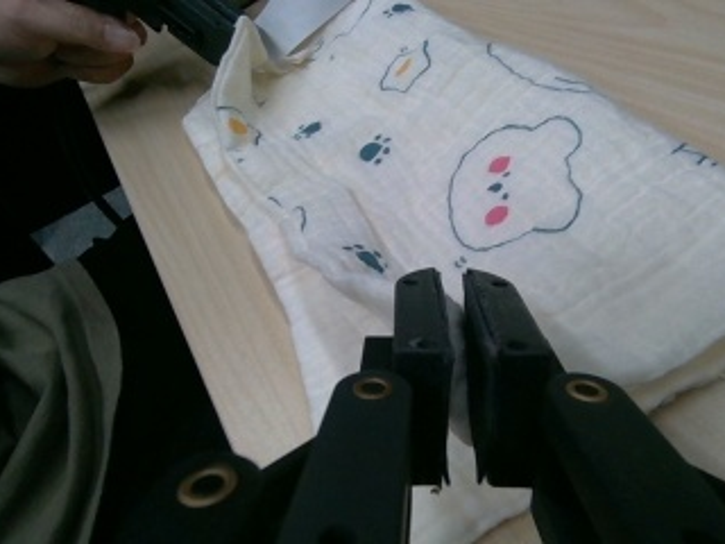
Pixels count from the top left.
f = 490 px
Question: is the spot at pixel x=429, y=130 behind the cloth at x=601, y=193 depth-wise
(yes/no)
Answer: Yes.

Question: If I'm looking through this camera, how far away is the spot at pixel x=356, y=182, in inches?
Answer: Close to 8.2 in.

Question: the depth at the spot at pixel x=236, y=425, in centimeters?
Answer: It's about 16.5 cm away.

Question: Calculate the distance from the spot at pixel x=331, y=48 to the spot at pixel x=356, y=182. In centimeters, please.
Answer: Around 10.7 cm.

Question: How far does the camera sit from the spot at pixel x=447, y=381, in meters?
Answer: Estimated at 0.074 m.

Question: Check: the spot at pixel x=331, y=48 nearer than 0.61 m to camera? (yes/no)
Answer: Yes.

